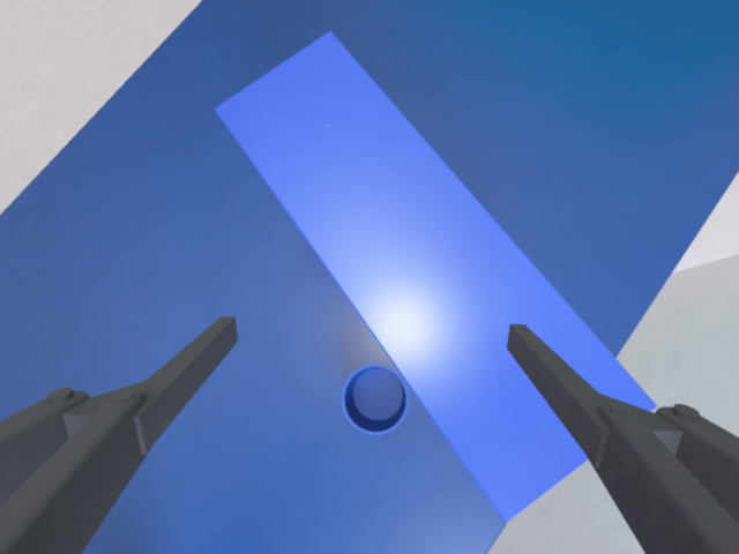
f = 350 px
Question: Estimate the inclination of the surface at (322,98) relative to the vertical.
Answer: 90°.

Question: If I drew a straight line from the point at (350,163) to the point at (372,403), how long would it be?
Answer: 0.220 m.

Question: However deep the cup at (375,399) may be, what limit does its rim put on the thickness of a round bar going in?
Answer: 0.050 m.

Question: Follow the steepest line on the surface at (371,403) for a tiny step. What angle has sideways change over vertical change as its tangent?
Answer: 90°.

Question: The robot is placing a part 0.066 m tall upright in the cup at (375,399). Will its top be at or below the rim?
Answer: No.

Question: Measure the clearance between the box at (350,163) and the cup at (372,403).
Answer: 0.007 m.

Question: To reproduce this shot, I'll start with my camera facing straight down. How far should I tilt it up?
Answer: 13°.

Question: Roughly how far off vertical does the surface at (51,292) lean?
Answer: 90°.

